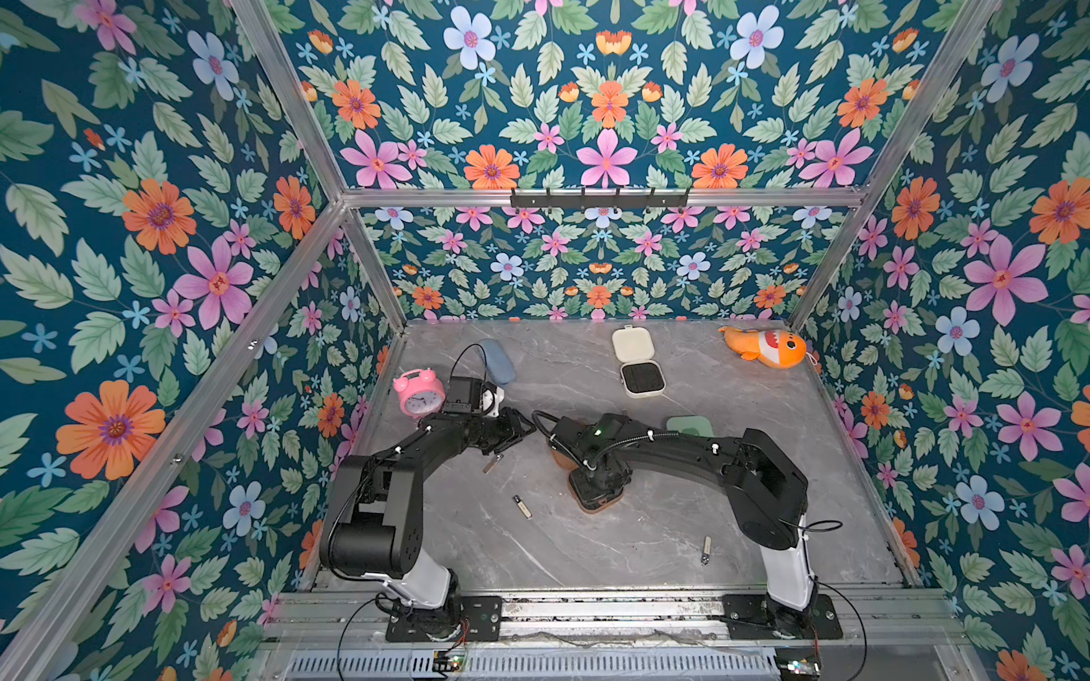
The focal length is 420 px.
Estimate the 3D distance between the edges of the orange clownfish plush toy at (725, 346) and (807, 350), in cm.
19.6
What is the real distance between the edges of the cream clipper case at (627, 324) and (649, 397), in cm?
22.5
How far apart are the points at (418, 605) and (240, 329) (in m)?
0.525
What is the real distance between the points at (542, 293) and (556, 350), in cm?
17.2
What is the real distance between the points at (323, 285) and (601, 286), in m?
0.681
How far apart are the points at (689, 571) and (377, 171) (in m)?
1.060
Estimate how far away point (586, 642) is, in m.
0.733
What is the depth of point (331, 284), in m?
0.957
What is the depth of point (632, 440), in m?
0.591
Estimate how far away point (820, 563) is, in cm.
81.5
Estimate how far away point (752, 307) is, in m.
1.228
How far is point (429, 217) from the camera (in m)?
1.002
